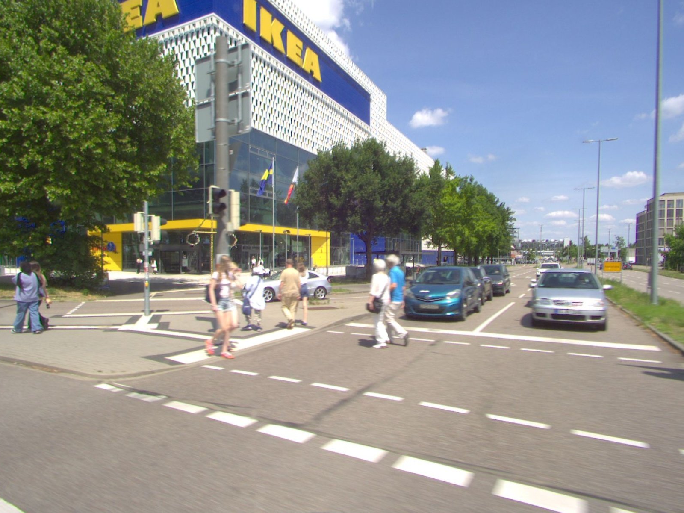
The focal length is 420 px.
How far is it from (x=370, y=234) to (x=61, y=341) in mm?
27652

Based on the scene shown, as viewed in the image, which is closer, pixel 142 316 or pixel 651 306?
pixel 142 316

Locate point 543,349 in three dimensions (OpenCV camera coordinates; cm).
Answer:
(369, 164, 792)

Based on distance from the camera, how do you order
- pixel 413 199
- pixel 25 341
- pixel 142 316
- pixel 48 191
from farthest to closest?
pixel 413 199 → pixel 48 191 → pixel 142 316 → pixel 25 341

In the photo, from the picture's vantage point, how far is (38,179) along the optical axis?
18.7m

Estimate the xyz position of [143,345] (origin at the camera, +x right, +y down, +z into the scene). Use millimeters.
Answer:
(-3915, 1687, 8018)

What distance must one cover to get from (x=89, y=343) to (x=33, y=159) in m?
14.4

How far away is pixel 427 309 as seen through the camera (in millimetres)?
11623

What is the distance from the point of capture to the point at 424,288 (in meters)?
12.0

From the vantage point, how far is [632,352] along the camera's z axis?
7759 millimetres

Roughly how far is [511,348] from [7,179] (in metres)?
21.6

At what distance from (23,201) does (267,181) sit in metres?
19.0

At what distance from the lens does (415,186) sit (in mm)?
33275

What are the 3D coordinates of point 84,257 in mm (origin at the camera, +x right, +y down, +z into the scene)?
(-13450, 29, 21132)

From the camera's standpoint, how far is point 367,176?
28271 millimetres

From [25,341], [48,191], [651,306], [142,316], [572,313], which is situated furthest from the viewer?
[48,191]

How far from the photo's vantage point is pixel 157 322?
447 inches

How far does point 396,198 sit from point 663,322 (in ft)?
68.6

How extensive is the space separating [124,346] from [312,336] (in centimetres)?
385

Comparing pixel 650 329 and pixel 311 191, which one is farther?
pixel 311 191

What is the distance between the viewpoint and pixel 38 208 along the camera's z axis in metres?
19.6

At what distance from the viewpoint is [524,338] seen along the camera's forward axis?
30.1 feet
